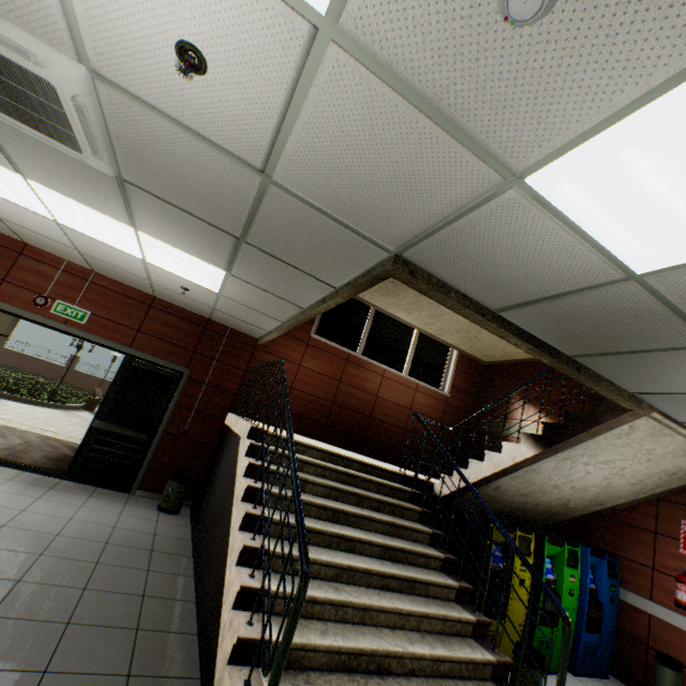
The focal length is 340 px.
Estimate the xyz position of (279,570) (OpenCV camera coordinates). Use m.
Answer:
(-0.56, 2.00, 3.02)

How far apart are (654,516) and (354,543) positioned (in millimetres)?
4969

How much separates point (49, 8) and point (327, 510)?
425 cm

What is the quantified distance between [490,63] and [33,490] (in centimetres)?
664

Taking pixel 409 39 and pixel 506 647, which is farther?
pixel 506 647

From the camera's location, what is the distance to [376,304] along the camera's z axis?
314 inches

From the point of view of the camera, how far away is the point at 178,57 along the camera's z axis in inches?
60.1

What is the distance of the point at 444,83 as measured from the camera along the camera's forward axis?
1290mm

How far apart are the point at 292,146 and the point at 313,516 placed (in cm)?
354

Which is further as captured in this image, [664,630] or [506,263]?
[664,630]

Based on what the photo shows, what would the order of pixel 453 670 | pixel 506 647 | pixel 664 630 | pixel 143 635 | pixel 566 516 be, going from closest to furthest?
pixel 143 635, pixel 453 670, pixel 506 647, pixel 664 630, pixel 566 516

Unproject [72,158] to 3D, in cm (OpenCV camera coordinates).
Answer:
(-208, -142, 264)

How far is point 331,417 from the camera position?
294 inches

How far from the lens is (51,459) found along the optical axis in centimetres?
616

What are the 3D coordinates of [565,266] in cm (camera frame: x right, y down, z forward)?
(132, -45, 203)

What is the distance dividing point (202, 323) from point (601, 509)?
7.76 meters

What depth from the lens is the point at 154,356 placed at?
616 cm

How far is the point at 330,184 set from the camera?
79.1 inches

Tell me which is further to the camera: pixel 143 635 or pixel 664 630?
pixel 664 630

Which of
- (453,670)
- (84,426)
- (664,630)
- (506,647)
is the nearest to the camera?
(453,670)

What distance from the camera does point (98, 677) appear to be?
2273mm

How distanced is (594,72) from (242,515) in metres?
3.72

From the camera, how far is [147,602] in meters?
3.18
